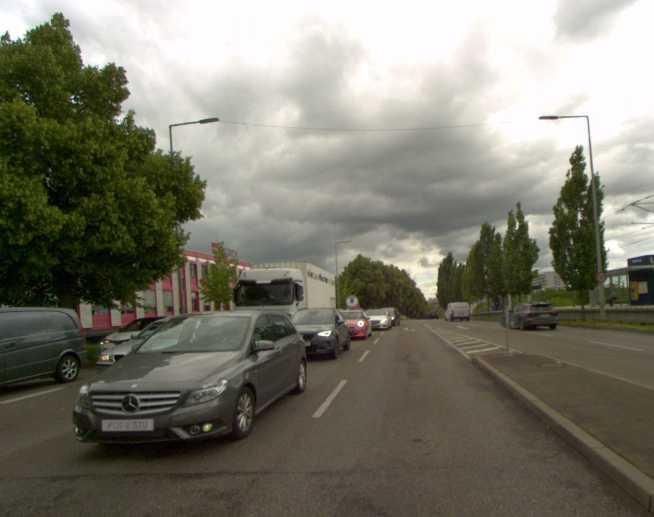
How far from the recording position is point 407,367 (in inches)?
439

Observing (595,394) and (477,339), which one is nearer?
(595,394)

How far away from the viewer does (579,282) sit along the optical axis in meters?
23.4

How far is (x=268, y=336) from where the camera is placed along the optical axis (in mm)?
6969

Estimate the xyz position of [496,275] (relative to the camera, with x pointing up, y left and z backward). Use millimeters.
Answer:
(-1502, -16094, -39585)

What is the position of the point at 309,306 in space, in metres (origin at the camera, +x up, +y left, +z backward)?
(-2.24, 0.60, -20.57)

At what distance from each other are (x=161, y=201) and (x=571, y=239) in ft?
69.3

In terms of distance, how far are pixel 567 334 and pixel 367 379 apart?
12766 mm

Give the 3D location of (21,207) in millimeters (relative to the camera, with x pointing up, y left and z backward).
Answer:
(1249, 7890, -13588)

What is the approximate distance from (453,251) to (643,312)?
48.1m

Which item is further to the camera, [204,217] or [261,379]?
[204,217]

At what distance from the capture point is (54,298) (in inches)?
751

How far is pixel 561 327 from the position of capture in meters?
19.5

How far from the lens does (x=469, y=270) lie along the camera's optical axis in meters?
56.8

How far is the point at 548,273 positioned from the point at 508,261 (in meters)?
29.3

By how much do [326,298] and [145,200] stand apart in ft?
35.8

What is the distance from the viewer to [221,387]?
5.15 m

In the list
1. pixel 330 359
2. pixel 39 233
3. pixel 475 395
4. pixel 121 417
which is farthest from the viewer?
pixel 39 233

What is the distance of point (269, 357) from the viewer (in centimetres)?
621

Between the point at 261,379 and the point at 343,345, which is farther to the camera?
the point at 343,345

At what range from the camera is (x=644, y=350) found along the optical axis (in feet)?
38.2

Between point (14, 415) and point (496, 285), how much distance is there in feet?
127

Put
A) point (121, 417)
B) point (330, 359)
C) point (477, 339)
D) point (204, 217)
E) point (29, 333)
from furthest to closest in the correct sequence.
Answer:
point (204, 217) > point (477, 339) > point (330, 359) > point (29, 333) > point (121, 417)
